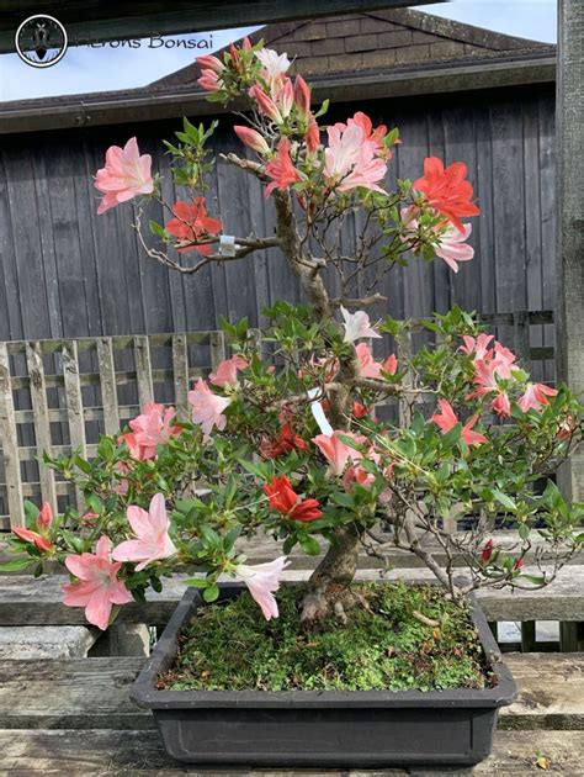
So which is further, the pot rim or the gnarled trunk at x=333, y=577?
the gnarled trunk
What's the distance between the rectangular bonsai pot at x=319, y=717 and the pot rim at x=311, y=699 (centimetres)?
It comes to 2.7 centimetres.
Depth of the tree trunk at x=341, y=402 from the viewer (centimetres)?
Around 112.4 centimetres.
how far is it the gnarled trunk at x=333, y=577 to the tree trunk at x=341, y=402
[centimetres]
Straight line: 19.7 centimetres.
